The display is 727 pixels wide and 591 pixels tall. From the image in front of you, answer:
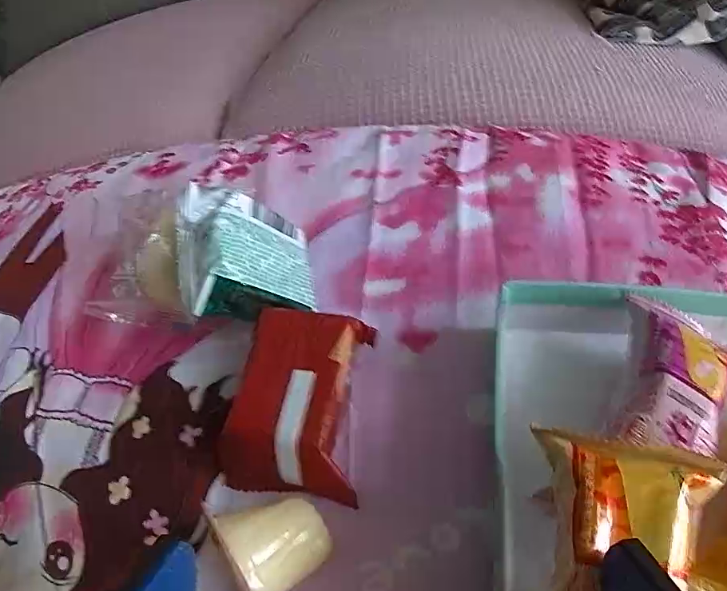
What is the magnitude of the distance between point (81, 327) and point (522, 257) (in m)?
0.242

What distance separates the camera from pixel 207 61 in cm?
52.2

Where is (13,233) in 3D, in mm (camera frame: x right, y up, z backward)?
(-281, 65, -324)

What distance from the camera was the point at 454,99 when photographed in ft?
1.181

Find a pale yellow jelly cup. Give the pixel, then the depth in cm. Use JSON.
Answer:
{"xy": [274, 544], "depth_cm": 14.2}

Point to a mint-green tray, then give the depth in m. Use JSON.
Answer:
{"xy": [502, 472], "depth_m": 0.151}

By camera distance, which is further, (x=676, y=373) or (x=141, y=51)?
(x=141, y=51)

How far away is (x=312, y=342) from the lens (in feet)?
0.647

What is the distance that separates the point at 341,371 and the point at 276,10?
69.4cm

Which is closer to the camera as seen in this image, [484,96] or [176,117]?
[484,96]

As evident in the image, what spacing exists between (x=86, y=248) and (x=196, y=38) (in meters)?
0.435

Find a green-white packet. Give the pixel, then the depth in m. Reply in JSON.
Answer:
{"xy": [247, 255], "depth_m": 0.204}

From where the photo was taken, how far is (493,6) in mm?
464

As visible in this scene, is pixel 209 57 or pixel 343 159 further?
pixel 209 57

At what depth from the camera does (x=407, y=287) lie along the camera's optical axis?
23.6 cm

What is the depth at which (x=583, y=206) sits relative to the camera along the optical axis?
0.262 meters

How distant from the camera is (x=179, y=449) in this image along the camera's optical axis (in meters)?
0.196

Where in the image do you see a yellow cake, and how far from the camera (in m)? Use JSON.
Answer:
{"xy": [146, 264], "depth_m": 0.216}

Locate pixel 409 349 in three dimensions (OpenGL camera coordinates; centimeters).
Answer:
(2.0, -2.4, -21.4)

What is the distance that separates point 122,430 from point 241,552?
0.355 feet

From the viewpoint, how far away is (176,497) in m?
0.183

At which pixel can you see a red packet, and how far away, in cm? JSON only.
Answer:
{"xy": [290, 409], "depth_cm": 17.7}
